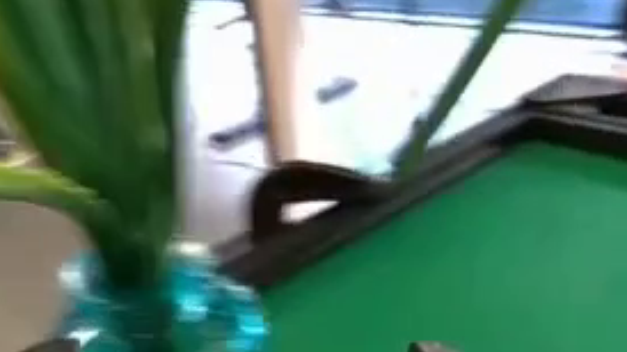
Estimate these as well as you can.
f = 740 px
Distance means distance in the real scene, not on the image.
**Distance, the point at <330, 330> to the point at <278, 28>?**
The real-world distance between the point at <330, 330> and the point at <278, 28> is approximately 1953 mm.

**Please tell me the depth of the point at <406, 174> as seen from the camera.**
From the lens, the point at <406, 174> is about 473 mm away.

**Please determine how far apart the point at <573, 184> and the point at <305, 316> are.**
The Euclidean distance from the point at <573, 184> to the point at <305, 316> measures 195 mm.

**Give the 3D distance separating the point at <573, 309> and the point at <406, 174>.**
As the crow flies, the point at <573, 309> to the point at <406, 174> is 146 mm.

